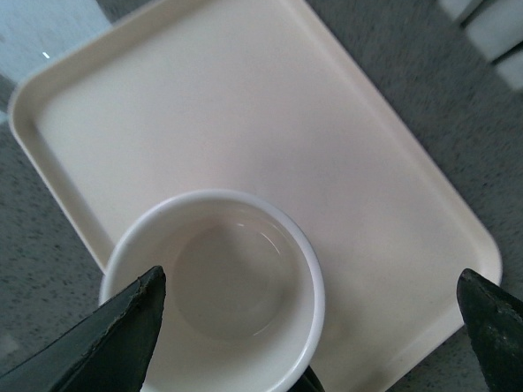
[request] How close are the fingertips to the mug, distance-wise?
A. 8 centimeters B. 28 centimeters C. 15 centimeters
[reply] C
